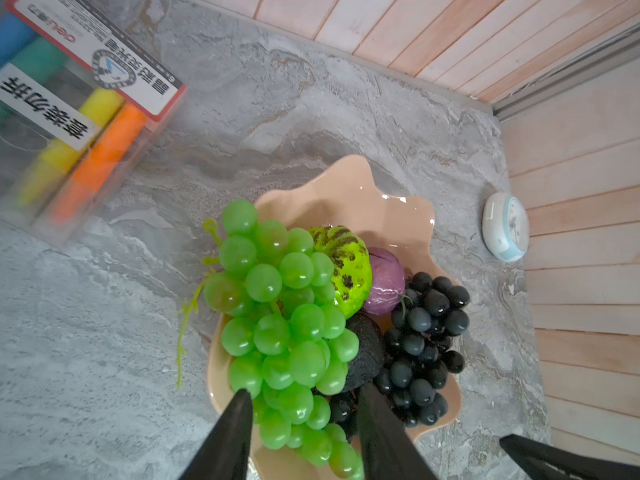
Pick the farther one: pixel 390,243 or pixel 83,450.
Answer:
Pixel 390,243, by depth.
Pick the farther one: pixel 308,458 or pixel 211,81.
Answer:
Pixel 211,81, by depth.
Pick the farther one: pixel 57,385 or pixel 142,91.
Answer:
Pixel 142,91, by depth.
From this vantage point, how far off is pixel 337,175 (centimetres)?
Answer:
The camera is 21.9 cm from pixel 337,175.
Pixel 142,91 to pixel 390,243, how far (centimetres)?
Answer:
About 24.4 cm.
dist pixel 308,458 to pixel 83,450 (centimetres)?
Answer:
About 13.7 cm, straight-line.
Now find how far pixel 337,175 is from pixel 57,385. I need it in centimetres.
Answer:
Approximately 22.4 cm.
